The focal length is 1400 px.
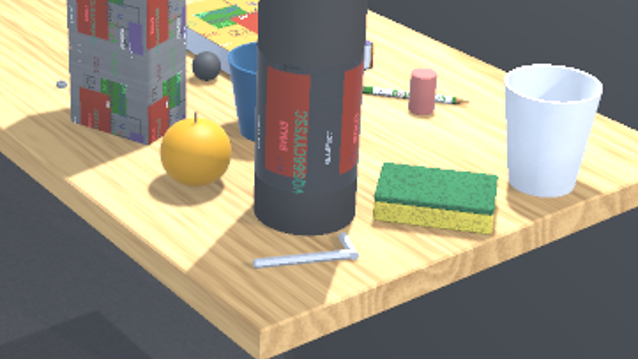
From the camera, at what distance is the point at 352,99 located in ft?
3.77

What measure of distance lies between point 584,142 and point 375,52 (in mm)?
354

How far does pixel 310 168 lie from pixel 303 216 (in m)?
0.04

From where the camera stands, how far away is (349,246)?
1163 mm

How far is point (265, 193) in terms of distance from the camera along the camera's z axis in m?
1.19

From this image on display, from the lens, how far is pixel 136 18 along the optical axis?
4.151 feet

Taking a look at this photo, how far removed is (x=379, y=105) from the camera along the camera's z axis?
1424 mm

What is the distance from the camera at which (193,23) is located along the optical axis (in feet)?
4.99

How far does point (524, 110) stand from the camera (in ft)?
4.03

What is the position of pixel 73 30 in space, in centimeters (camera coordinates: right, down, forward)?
(-23.2, -14.1, 131.1)

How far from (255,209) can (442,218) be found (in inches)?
6.23

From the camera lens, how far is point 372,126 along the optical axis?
54.33 inches

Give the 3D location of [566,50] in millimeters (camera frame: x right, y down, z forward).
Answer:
(288, -152, 1686)

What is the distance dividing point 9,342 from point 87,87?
118.3cm
